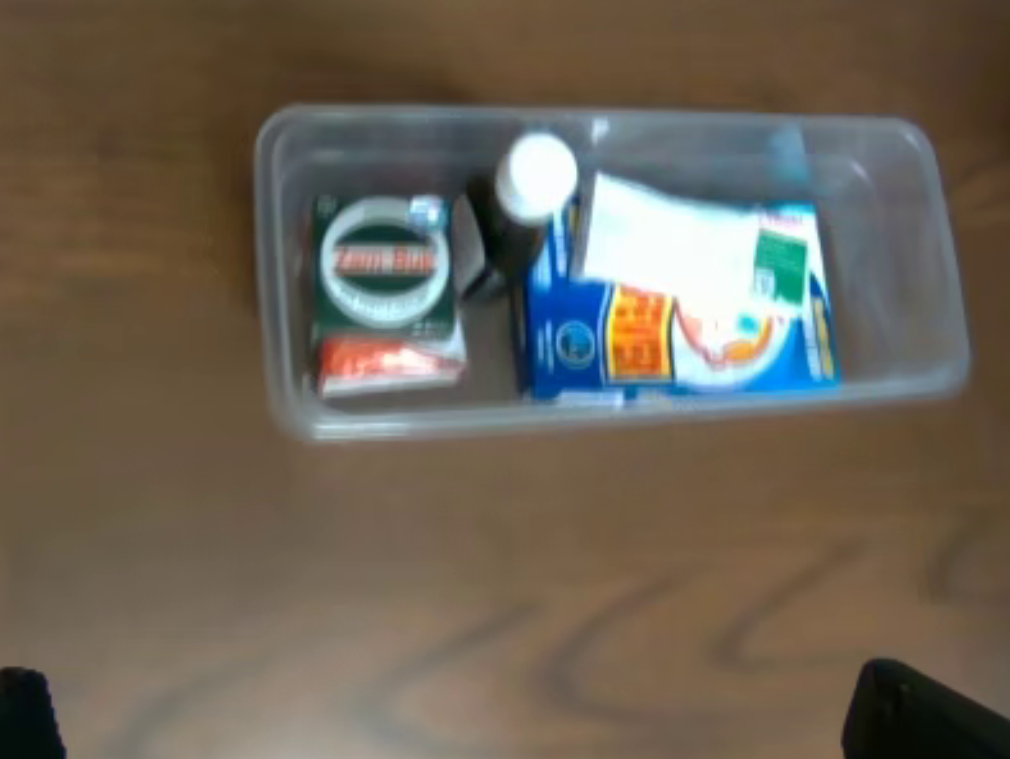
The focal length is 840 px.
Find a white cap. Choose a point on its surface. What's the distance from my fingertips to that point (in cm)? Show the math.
Where the fingertips would meet: at (424, 708), depth ≈ 9.5 cm
White cap: at (537, 180), depth ≈ 33.6 cm
Ahead = object depth − fingertip depth = 33.6 − 9.5 = 24.1 cm
Right of the fingertips ≈ 4.3 cm
Down from the fingertips ≈ -12.7 cm
Total distance = √(ahead² + right² + down²) = √(24.1² + 4.3² + (-12.7)²) = 27.6 cm
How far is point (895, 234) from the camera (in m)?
0.41
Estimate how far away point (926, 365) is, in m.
0.40
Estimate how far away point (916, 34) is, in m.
0.53
